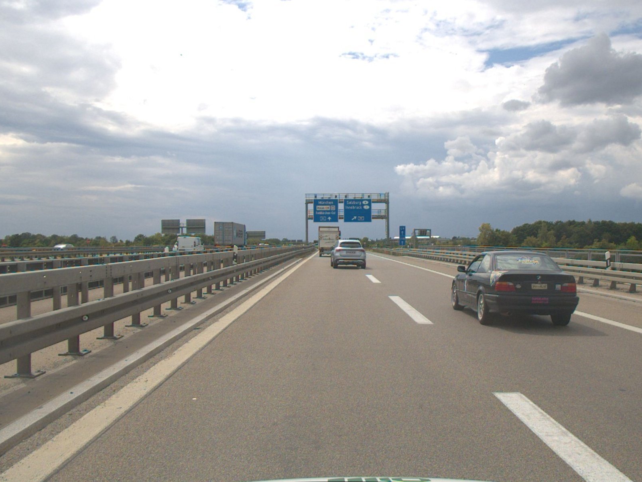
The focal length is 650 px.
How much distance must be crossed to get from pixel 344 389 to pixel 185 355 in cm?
276

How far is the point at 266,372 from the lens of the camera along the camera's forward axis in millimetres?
7495

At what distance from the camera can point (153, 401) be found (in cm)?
619

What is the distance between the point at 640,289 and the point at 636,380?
43.1ft

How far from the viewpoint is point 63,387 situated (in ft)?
21.0

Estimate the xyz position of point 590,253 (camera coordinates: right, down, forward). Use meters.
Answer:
(10.38, 0.46, 24.58)

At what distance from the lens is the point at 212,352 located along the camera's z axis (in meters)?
8.85

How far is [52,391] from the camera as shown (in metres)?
6.13

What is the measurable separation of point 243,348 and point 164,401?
2.98 metres

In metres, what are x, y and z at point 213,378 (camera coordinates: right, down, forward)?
(-1.18, 1.43, 7.17)

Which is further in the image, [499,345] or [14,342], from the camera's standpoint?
[499,345]

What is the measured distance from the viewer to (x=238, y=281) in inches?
878

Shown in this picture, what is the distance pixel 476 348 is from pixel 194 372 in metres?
4.03

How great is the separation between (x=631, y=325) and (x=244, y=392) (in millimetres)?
8412

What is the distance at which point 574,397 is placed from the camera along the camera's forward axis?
6.32 metres

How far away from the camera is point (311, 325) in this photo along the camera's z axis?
11.5 m

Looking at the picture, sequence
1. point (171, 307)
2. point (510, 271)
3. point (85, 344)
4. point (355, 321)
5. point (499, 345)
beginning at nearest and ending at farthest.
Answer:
1. point (85, 344)
2. point (499, 345)
3. point (510, 271)
4. point (355, 321)
5. point (171, 307)

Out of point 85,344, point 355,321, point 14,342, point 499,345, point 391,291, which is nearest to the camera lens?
point 14,342

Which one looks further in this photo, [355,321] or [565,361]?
[355,321]

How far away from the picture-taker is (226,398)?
21.2 feet

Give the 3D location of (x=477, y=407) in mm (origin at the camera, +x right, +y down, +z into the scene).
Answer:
(1461, 1481, 6005)

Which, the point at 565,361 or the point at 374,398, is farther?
the point at 565,361

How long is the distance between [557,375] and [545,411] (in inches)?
71.8
